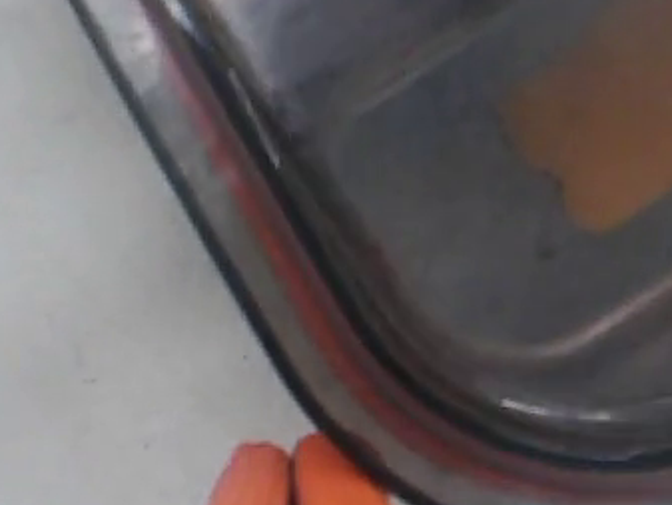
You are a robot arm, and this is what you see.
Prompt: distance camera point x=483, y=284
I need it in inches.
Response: 6.9 in

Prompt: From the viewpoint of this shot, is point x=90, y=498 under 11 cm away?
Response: no

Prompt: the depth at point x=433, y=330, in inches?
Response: 6.8 in

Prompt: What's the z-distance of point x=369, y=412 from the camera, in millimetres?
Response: 113 mm

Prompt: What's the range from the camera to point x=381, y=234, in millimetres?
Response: 175 mm

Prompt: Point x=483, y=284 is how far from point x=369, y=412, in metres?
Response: 0.067 m

